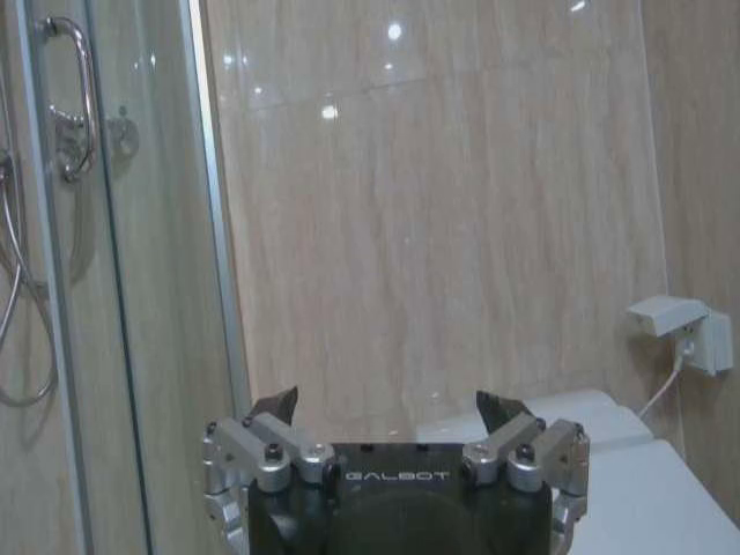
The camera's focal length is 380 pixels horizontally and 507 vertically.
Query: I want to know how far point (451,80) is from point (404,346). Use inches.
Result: 20.0
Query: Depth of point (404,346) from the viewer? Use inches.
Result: 35.6
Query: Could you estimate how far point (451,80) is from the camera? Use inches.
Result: 36.4
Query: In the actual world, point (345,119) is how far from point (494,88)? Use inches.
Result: 14.9
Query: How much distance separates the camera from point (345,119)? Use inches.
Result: 36.3
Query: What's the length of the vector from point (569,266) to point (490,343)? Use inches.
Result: 9.9
